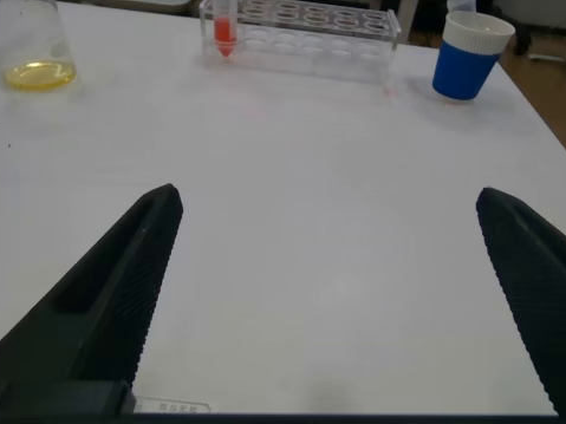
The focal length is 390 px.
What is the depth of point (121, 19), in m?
0.588
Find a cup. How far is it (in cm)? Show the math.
Location: (477, 33)
Opposite edges: (440, 50), (494, 62)
Size in pixels = sqrt((494 - 440)^2 + (62 - 50)^2) = 55 px
Physical size: about 6.4 cm
Distance = focal length * physical size / size in pixels = 390 * 6.4 / 55 = 45.4 cm
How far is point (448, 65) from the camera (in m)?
0.467
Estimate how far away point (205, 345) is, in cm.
23.1
